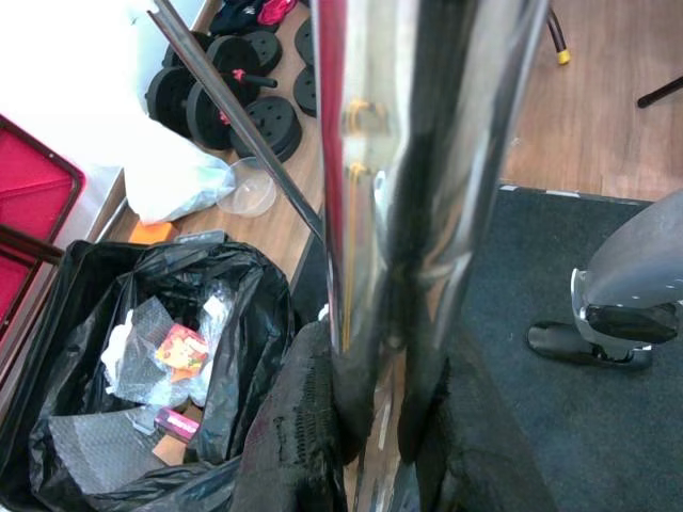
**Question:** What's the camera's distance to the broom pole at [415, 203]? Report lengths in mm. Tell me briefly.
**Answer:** From the lens, the broom pole at [415, 203] is about 55 millimetres away.

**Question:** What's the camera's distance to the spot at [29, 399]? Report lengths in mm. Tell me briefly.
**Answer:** From the lens, the spot at [29, 399] is about 687 millimetres away.

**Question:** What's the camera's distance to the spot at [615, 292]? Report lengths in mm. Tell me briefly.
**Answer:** From the lens, the spot at [615, 292] is about 422 millimetres away.

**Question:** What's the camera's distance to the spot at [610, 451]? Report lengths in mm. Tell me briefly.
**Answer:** From the lens, the spot at [610, 451] is about 663 millimetres away.

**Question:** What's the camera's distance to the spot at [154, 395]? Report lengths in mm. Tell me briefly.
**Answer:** From the lens, the spot at [154, 395] is about 753 millimetres away.

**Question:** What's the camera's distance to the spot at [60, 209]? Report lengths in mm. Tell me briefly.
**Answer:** From the lens, the spot at [60, 209] is about 968 millimetres away.

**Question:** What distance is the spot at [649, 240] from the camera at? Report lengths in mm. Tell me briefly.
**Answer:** In this image, the depth of the spot at [649, 240] is roughly 356 millimetres.

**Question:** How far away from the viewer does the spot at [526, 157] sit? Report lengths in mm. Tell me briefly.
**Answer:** The spot at [526, 157] appears at a camera distance of 921 millimetres.

